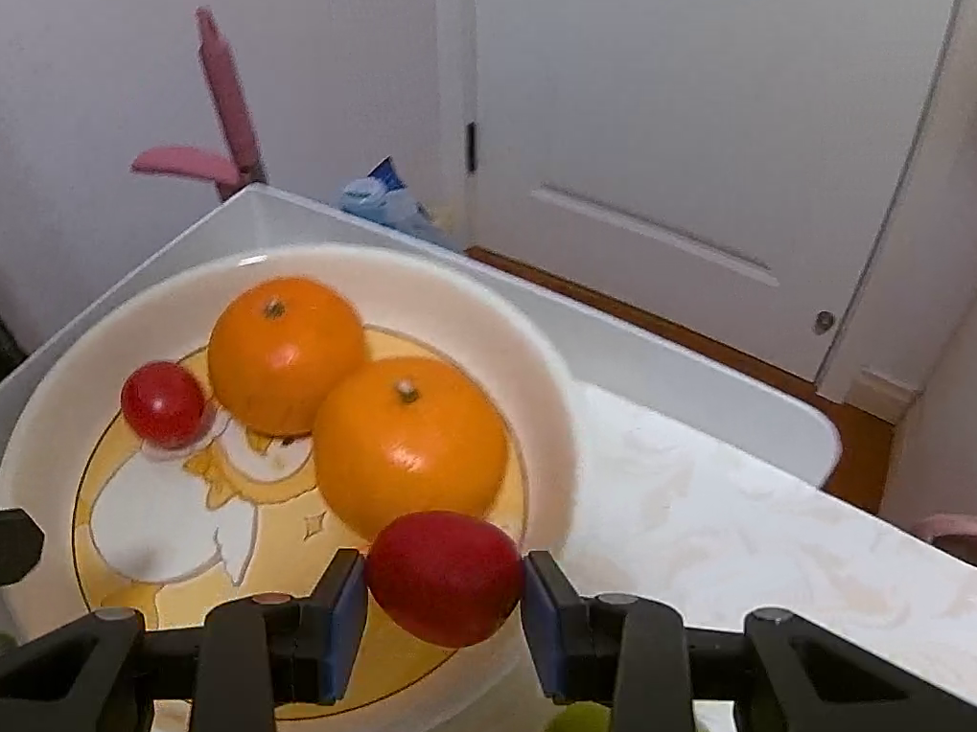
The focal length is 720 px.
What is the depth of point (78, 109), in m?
0.67
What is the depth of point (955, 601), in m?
0.21
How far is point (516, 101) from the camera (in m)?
1.19
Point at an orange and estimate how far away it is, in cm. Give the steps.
Location: (287, 338)
Endpoints: (232, 415), (331, 289)
Apparent span = √((331 - 232)² + (415 - 289)²) = 160 px
Actual span ≈ 5.6 cm
Depth = focal length × actual span / apparent span = 720 × 5.6 / 160 = 25.2 cm
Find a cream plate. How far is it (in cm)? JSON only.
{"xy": [180, 534], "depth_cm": 23.6}
